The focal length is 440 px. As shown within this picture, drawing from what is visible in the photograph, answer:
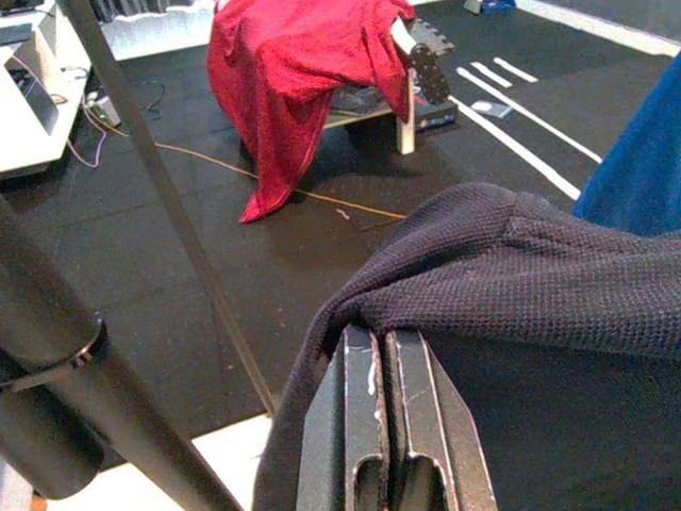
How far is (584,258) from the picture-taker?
3.83 inches

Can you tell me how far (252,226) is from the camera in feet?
4.299

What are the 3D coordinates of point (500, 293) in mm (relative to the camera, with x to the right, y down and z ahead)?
(32, 8, 88)

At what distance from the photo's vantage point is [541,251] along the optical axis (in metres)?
0.099

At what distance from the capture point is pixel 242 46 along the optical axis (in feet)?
4.391

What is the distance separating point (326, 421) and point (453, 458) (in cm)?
2.1

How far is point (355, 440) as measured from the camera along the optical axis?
0.066 meters

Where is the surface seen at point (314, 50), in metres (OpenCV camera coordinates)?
(-0.076, -0.545, 1.139)

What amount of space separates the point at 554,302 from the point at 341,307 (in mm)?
45

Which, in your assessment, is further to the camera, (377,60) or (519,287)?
(377,60)

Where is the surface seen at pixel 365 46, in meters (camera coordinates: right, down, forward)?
(0.061, -0.565, 1.157)

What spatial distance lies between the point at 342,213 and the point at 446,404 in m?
1.256

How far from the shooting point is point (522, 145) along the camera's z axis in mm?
1501

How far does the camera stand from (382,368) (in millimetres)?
85

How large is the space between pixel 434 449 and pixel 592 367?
5.3 cm

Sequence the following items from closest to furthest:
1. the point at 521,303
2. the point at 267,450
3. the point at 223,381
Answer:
the point at 521,303 < the point at 267,450 < the point at 223,381

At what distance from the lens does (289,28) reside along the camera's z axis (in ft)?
3.833

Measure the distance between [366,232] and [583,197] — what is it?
81.6 cm

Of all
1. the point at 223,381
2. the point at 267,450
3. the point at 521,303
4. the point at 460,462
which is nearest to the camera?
the point at 460,462

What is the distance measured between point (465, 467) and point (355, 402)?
0.020 metres

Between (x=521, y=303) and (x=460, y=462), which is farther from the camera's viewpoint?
(x=521, y=303)

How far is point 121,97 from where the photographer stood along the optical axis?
0.360 meters
